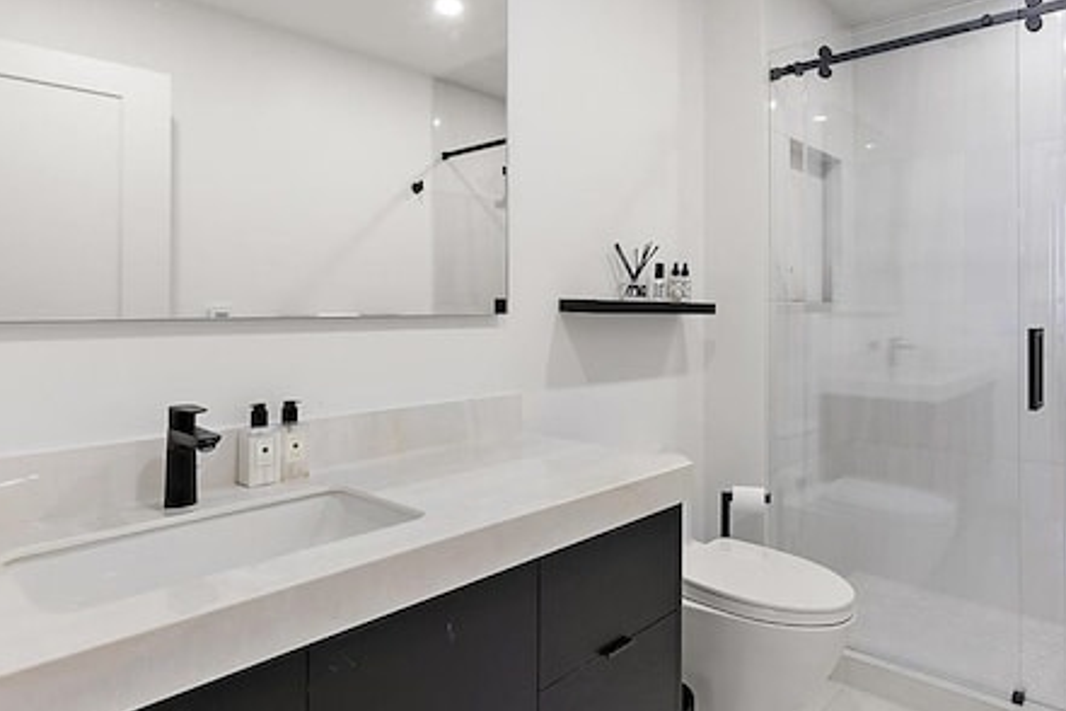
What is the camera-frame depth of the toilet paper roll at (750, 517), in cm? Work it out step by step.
Edges: (749, 486), (750, 542)
Real size parallel to the image plane ≈ 17.1 cm
Size in pixels = sqrt((750 - 749)^2 + (542 - 486)^2) = 56 px
Focal length ≈ 710 px
Depth = focal length * real size / size in pixels = 710 * 17.1 / 56 = 216.8 cm
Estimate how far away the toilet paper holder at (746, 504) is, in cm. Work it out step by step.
Edges: (719, 500), (772, 500)
Real size parallel to the image plane ≈ 16.3 cm
Size in pixels = 772 - 719 = 53 px
Depth = focal length * real size / size in pixels = 710 * 16.3 / 53 = 218.4 cm
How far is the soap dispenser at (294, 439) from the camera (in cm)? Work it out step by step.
Edges: (294, 399), (295, 479)
Real size parallel to the image plane ≈ 14.9 cm
Size in pixels = sqrt((295 - 294)^2 + (479 - 399)^2) = 80 px
Depth = focal length * real size / size in pixels = 710 * 14.9 / 80 = 132.2 cm
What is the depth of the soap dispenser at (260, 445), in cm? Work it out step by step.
Edges: (258, 402), (258, 487)
Real size parallel to the image plane ≈ 15.2 cm
Size in pixels = 487 - 402 = 85 px
Depth = focal length * real size / size in pixels = 710 * 15.2 / 85 = 127.0 cm
